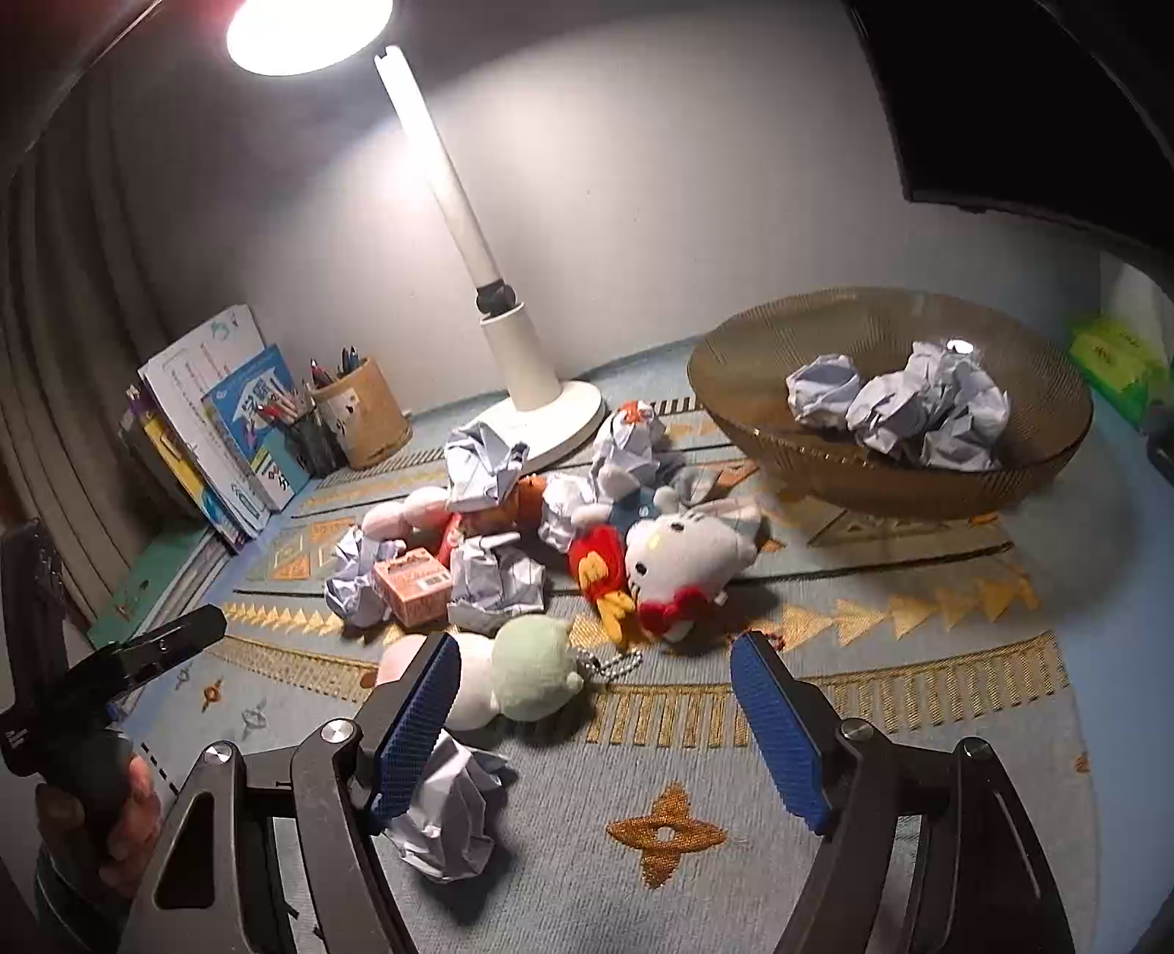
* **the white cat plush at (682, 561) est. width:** 6 cm.
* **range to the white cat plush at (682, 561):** 19 cm.
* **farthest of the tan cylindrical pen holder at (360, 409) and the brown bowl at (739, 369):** The tan cylindrical pen holder.
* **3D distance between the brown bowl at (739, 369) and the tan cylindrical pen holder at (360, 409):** 42 cm.
